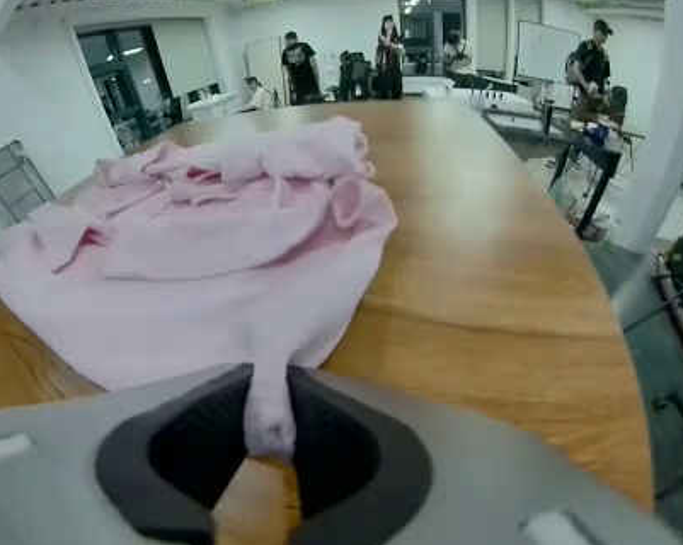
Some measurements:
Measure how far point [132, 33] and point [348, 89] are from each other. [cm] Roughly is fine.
~397 centimeters
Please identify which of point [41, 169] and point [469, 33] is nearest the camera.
Closer: point [41, 169]
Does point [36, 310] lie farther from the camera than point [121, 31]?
no
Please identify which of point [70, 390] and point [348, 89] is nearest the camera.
Should be point [70, 390].
